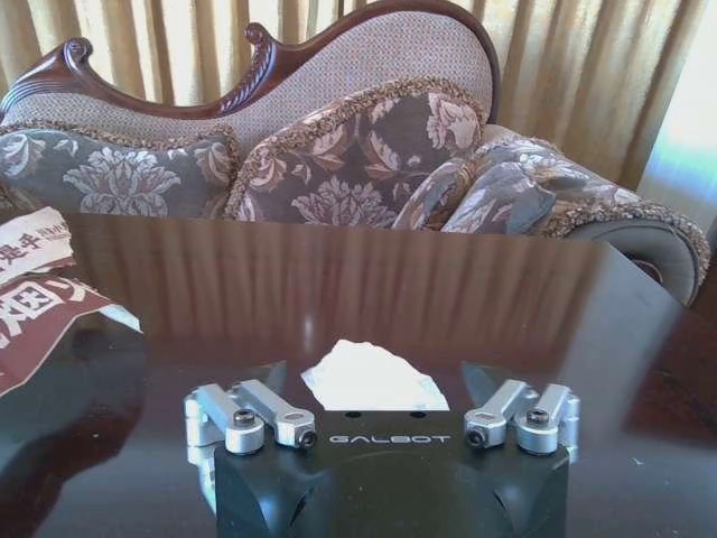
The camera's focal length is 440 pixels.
1. Tell me which of the surface at (219,123) and the surface at (588,75) is more distant from the lens.
1. the surface at (219,123) 2. the surface at (588,75)
2.
2. Find the depth of the surface at (354,184).
1. 2.65 meters 2. 0.62 meters 3. 0.30 meters 4. 1.28 meters
4.
3. How far is the surface at (124,105) from where the picture was taken?
1. 2.95 meters 2. 2.06 meters 3. 4.22 meters 4. 1.44 meters
4.
4. Is the surface at (428,182) or is the surface at (556,96) the farther one from the camera?
1. the surface at (428,182) 2. the surface at (556,96)
2.
5. Less than 2 meters between the lens and the surface at (435,39)?
1. No 2. Yes
2.
6. distance from the surface at (428,182) to the surface at (124,105)?
1. 0.66 meters 2. 1.07 meters
2.
7. what's the real distance the surface at (556,96) to the surface at (435,39)
1. 0.67 meters 2. 0.95 meters 3. 0.33 meters 4. 0.47 meters
2.
